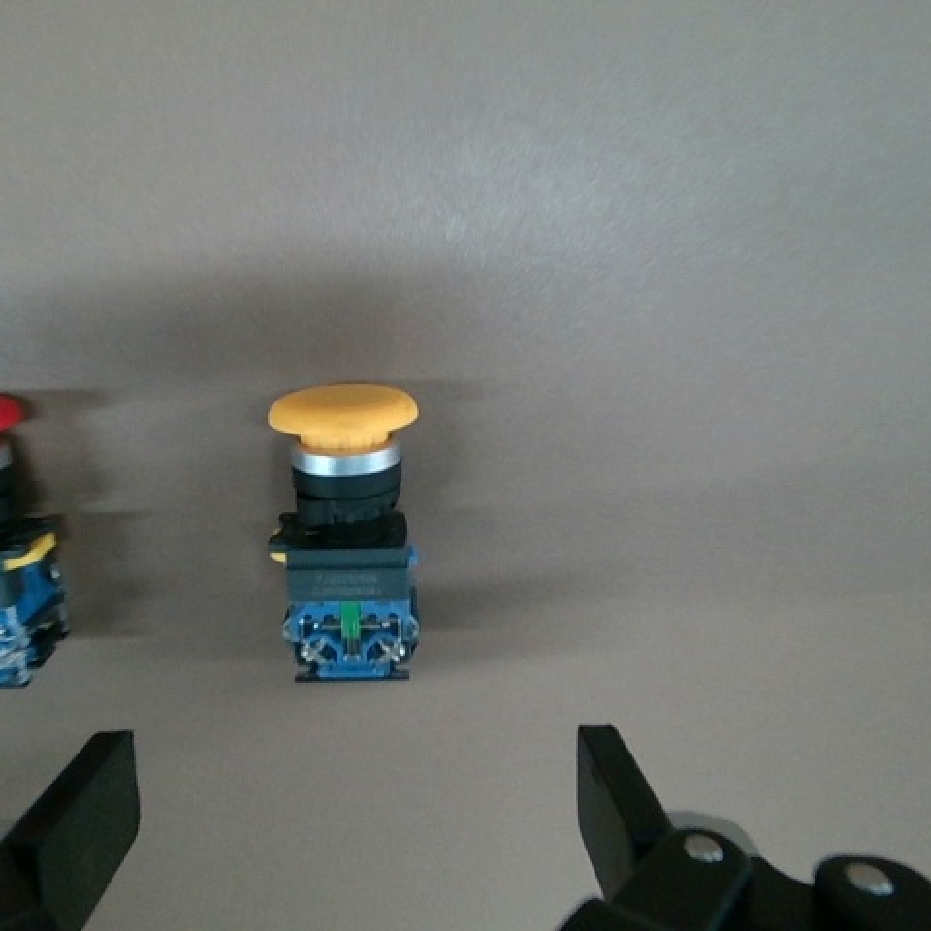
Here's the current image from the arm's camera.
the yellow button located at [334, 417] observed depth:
19.3 cm.
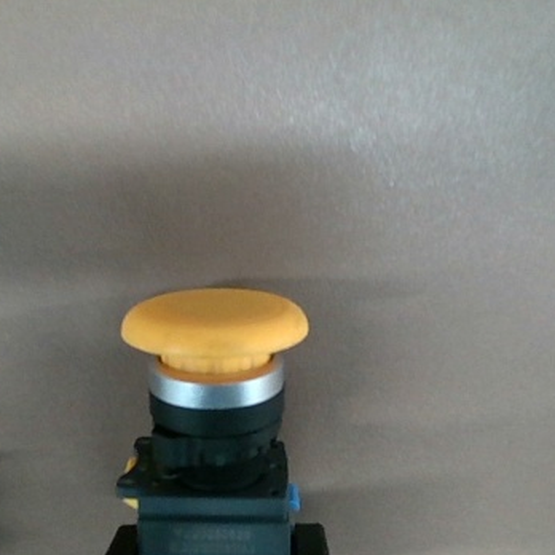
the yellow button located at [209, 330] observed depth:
13.2 cm.
